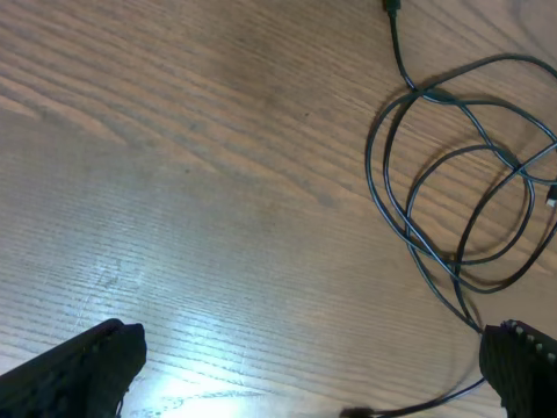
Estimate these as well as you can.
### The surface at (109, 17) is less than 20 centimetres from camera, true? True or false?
false

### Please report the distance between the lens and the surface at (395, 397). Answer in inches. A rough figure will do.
15

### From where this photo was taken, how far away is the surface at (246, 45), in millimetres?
310

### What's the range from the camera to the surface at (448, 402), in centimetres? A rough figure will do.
38

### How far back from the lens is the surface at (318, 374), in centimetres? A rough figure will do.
35

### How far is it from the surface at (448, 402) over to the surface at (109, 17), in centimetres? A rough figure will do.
47

